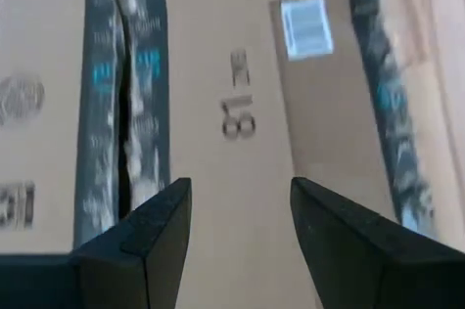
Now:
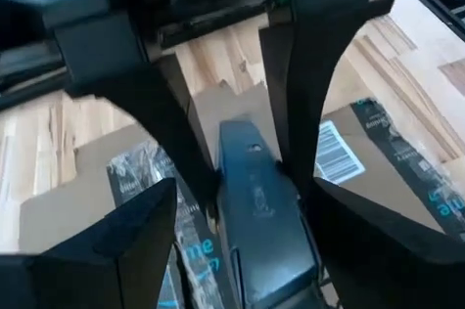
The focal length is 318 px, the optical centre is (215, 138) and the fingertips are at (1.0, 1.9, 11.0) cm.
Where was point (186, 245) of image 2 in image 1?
[137, 49]
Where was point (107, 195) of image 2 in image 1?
out of view
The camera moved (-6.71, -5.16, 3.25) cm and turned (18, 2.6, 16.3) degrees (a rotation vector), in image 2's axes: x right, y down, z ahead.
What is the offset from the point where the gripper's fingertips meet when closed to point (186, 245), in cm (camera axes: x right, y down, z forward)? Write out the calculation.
Same point in image 1: (137, 49)
Lens distortion: small
With the camera's turn undone = (137, 49) rotated by (-18, -2.6, -16.3) degrees = (116, 176)
Shift in x = 116 - 186 = -70 px
Pixels from centre = 116 - 215 = -99 px
Depth = (focal length × move right - pixels from centre × move ahead) / shift = (318 × (-6.71) - (-99) × 3.25) / (-70) = (-2133.78 - (-321.75)) / (-70) = -1812.03 / (-70) = 25.9 cm
Right of the camera = (x - centre x) × depth / focal length = (186 - 215) × 25.9 / 318 = -2.4 cm
Down from the camera = (y - centre y) × depth / focal length = (245 - 138) × 25.9 / 318 = 8.7 cm
From the fingertips = (right, down, depth) - fingertips = (-2.4, 8.7, 25.9) - (1.0, 1.9, 11.0) = (-3.4, 6.8, 14.9) cm
Between the fingers? no
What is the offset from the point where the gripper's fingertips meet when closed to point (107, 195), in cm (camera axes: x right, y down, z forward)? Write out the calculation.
Same point in image 1: out of view, so can't triangulate
Estimated depth ≈ 28.9 cm
Right of the camera = (x - centre x) × depth / focal length = (107 - 215) × 28.9 / 318 = -9.8 cm
Down from the camera = (y - centre y) × depth / focal length = (195 - 138) × 28.9 / 318 = 5.2 cm
From the fingertips = (right, down, depth) - fingertips = (-9.8, 5.2, 28.9) - (1.0, 1.9, 11.0) = (-10.8, 3.3, 17.9) cm
Between the fingers? no
